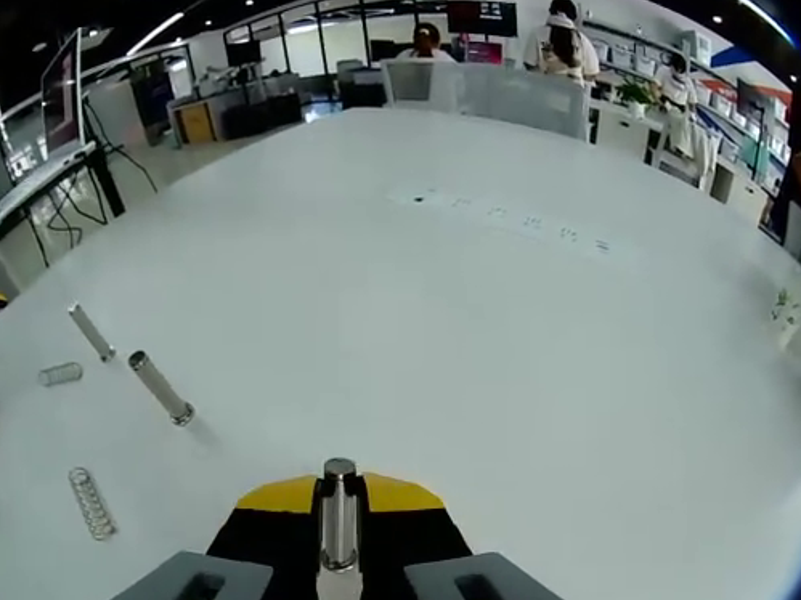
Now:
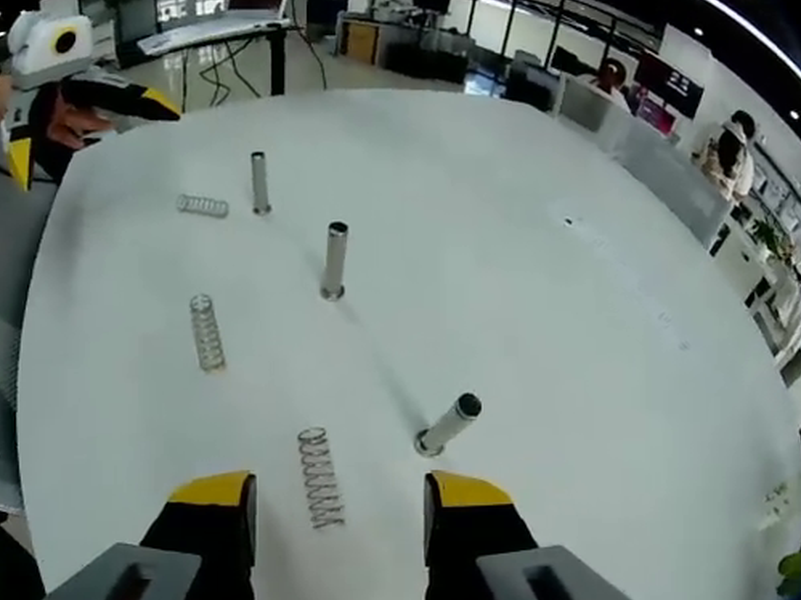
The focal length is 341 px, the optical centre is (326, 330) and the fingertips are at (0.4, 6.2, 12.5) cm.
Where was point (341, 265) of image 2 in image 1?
[169, 389]
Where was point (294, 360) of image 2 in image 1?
[168, 499]
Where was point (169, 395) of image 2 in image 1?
[84, 571]
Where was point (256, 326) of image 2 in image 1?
[127, 480]
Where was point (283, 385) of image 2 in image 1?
[166, 529]
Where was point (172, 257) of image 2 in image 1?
[50, 438]
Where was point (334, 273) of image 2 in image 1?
[169, 399]
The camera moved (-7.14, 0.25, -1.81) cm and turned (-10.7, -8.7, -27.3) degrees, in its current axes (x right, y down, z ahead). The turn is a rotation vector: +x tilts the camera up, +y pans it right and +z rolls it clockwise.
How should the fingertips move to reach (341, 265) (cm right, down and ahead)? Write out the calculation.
Same point in image 1: (169, 389)
Lens distortion: too large to triangulate
Depth ≈ 21.1 cm
Right of the camera = (x - centre x) × depth / focal length = (341 - 326) × 21.1 / 341 = 0.9 cm
Down from the camera = (y - centre y) × depth / focal length = (265 - 330) × 21.1 / 341 = -4.0 cm
Offset = (right, down, depth) - fingertips = (0.9, -4.0, 21.1) - (0.4, 6.2, 12.5) = (0.5, -10.2, 8.6) cm
Between the fingers? no
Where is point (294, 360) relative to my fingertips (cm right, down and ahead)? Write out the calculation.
Same point in image 1: (168, 499)
Lens distortion: too large to triangulate
Depth ≈ 20.2 cm
Right of the camera = (x - centre x) × depth / focal length = (294 - 326) × 20.2 / 341 = -1.9 cm
Down from the camera = (y - centre y) × depth / focal length = (360 - 330) × 20.2 / 341 = 1.8 cm
Offset = (right, down, depth) - fingertips = (-1.9, 1.8, 20.2) - (0.4, 6.2, 12.5) = (-2.3, -4.4, 7.7) cm
Between the fingers? no
